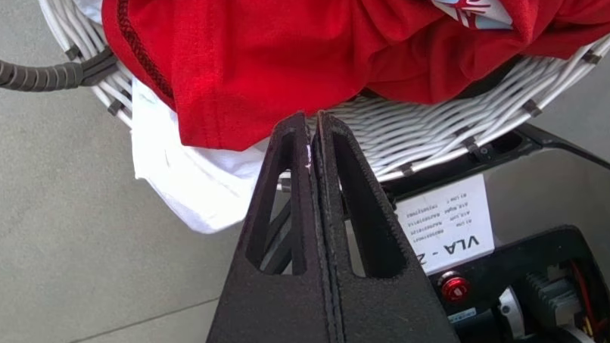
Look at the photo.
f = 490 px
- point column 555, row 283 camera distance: 0.67 m
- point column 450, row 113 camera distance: 0.35 m
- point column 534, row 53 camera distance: 0.30 m
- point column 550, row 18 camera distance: 0.25 m
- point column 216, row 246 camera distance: 0.74 m
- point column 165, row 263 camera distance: 0.74 m
